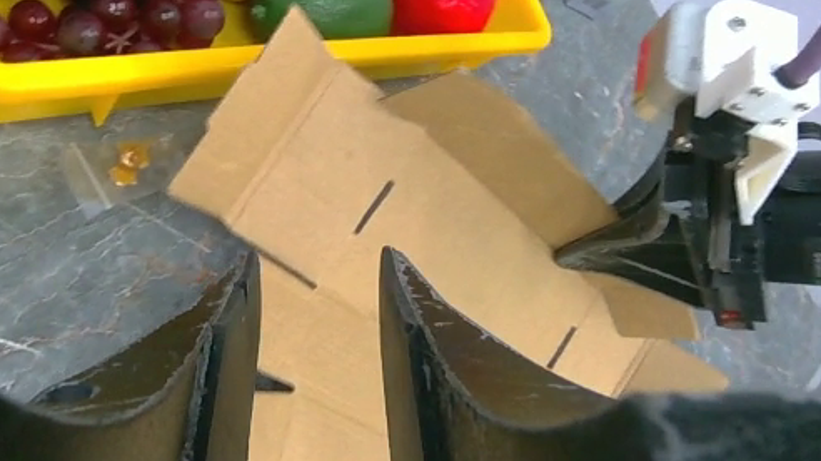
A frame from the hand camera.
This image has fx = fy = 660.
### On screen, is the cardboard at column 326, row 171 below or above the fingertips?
above

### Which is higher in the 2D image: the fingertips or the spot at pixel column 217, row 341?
the fingertips

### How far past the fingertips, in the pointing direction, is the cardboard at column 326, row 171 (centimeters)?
approximately 11 cm

